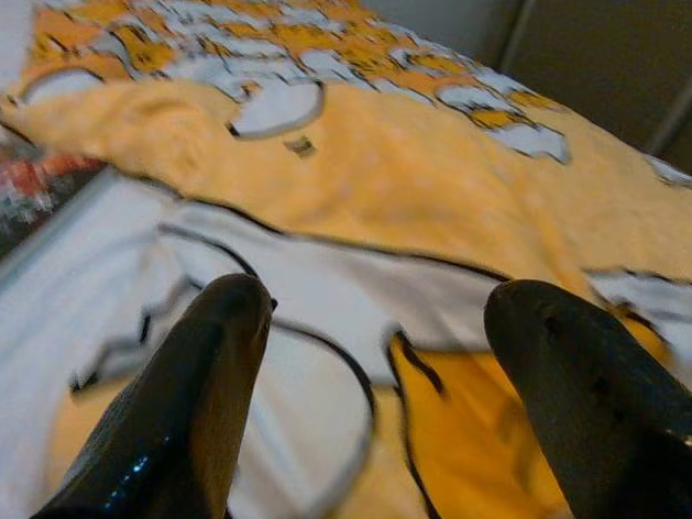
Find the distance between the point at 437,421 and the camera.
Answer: approx. 24.0 centimeters
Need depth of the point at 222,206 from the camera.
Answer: approx. 31.1 centimeters
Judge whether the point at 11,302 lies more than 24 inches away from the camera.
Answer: no
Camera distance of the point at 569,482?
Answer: approx. 7.6 centimeters
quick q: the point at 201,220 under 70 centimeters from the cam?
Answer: yes
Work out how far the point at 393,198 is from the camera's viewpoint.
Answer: approx. 30.0 centimeters
